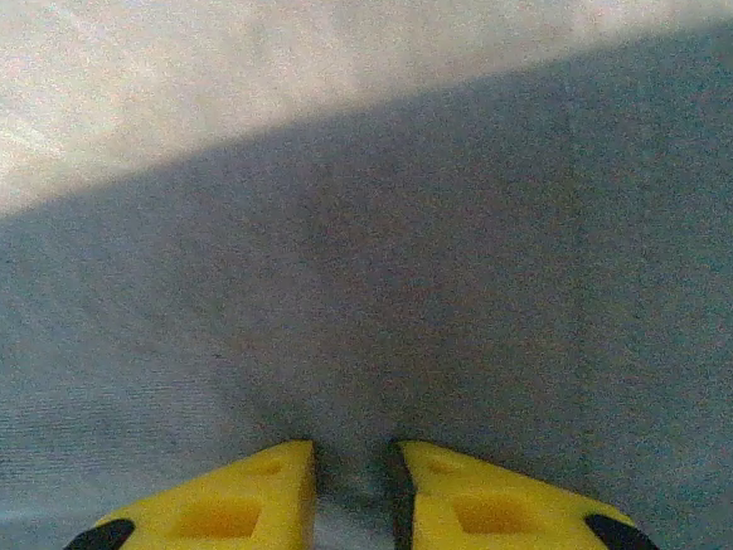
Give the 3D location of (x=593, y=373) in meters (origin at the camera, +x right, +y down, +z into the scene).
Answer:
(0.036, 0.016, 0.080)

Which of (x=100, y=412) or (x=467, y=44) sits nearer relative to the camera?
(x=467, y=44)

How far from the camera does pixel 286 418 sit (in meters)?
0.090

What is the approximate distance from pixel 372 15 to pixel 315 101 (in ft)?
0.042

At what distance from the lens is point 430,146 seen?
6.6 centimetres

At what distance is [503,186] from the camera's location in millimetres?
67

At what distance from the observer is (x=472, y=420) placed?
0.085m

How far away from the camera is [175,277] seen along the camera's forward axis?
8.0cm

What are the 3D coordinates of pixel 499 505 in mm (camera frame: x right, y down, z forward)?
(19, 33, 71)

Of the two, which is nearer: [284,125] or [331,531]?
[284,125]

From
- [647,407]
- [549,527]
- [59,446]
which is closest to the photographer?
[549,527]

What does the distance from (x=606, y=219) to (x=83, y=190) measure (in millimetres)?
78

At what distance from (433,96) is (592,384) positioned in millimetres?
52

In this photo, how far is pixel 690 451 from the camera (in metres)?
0.084

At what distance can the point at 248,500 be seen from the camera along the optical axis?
0.068m

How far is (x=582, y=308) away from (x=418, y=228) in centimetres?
2.8

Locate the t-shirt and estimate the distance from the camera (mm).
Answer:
[365,292], 76 mm

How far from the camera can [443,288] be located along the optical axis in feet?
0.243
